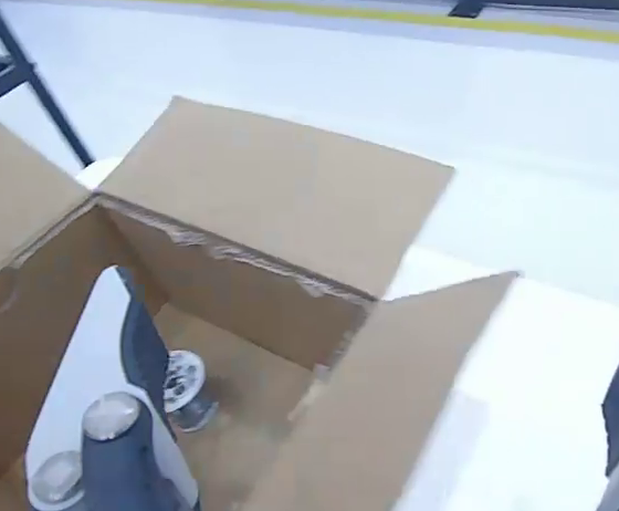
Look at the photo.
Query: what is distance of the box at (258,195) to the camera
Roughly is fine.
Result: 0.43m.
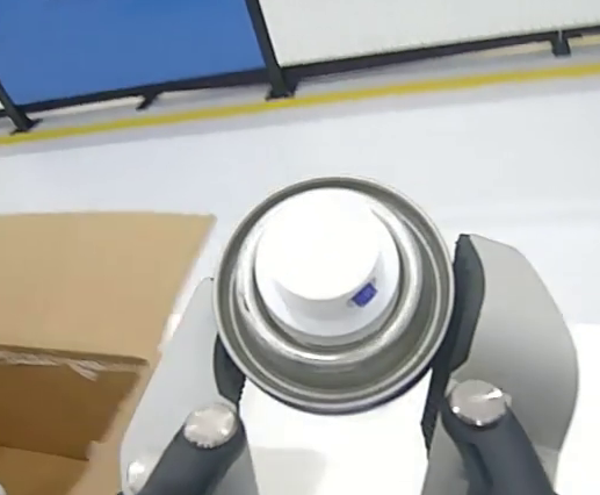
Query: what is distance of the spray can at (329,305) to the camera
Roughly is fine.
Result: 0.09m.
